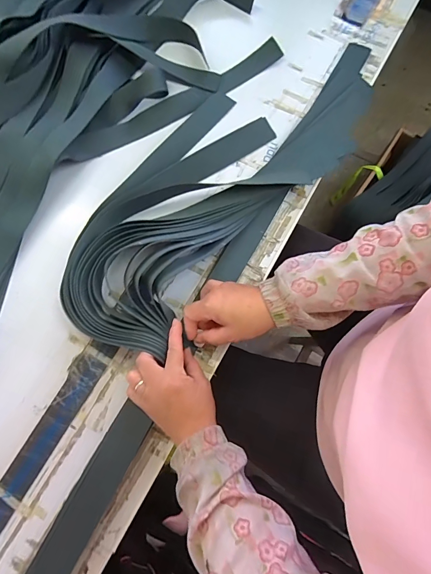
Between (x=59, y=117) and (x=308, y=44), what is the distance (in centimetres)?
44.5

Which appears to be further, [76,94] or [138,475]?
[76,94]

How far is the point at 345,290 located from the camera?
37.4 centimetres

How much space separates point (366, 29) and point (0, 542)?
967 millimetres

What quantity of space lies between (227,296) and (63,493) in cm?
33.1

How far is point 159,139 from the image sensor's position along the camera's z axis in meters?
0.573

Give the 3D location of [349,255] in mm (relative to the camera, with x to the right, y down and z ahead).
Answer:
(147, -34, 374)

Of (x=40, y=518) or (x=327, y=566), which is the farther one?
(x=327, y=566)

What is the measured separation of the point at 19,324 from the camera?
1.635 ft

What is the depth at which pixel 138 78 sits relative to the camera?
0.574m

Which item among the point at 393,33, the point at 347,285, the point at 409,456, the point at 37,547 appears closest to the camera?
the point at 409,456

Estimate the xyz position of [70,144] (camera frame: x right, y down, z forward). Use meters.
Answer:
(-0.226, -0.223, 0.534)

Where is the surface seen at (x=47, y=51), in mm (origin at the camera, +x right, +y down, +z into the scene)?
(-265, -372, 538)

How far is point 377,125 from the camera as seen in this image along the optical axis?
1371 mm

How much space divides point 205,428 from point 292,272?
0.208m

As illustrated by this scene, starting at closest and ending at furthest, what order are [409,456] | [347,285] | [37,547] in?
1. [409,456]
2. [347,285]
3. [37,547]

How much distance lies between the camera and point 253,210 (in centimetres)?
50.4

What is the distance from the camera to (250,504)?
34.4cm

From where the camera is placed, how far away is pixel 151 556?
63.8cm

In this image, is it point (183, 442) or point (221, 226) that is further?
point (221, 226)

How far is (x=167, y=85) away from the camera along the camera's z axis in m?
0.577

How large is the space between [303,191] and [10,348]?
0.493 metres

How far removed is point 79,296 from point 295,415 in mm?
360
